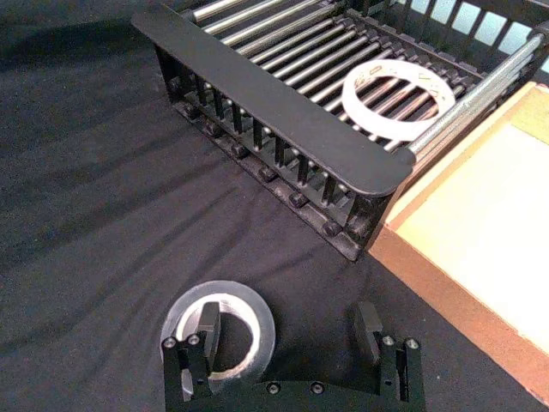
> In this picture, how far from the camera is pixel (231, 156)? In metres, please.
0.273 metres.
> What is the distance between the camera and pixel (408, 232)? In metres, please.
0.236 metres.
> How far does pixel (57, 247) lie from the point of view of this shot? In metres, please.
0.228 metres.
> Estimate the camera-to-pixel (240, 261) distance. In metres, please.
0.223 metres.
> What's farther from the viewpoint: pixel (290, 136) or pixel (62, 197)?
Pixel (62, 197).
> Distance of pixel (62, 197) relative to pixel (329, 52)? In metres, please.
0.284 metres.
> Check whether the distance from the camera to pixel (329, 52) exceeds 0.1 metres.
Yes.
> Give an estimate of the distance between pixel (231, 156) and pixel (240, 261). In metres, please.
0.092 metres.
